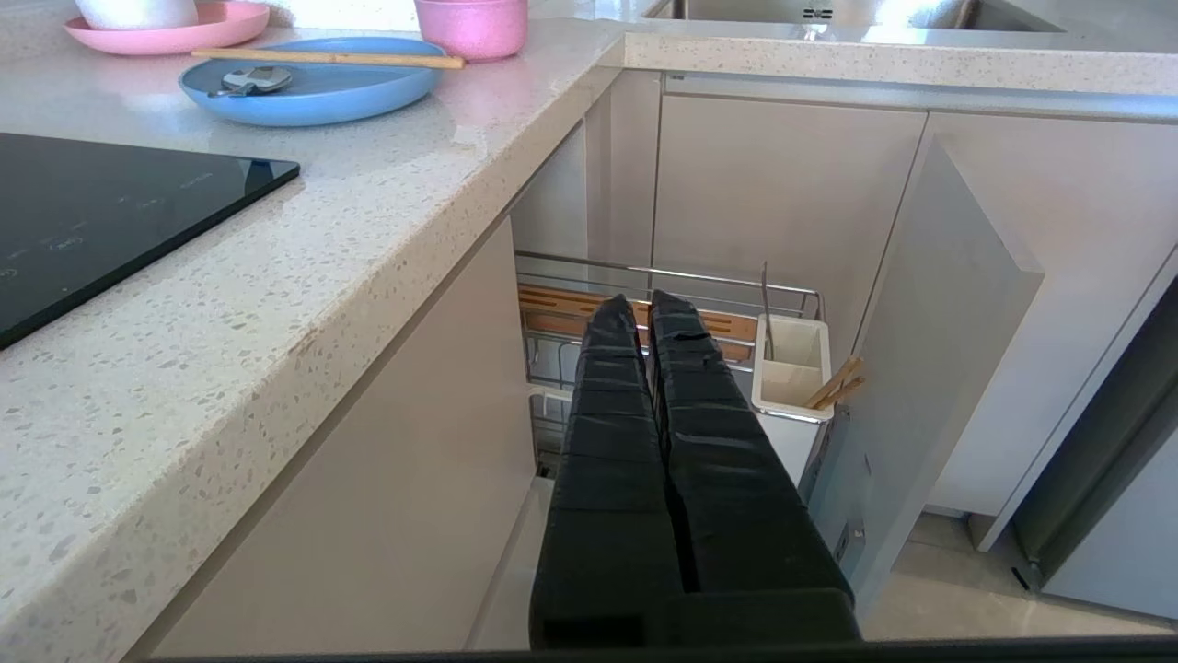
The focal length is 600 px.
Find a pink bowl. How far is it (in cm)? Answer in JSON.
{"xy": [476, 29], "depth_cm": 56.4}
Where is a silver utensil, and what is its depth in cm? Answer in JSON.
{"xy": [259, 79], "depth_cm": 45.7}
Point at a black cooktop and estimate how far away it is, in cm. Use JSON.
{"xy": [104, 203], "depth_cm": 31.0}
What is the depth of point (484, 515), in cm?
53.4
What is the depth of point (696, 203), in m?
0.82
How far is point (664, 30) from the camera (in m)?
0.72
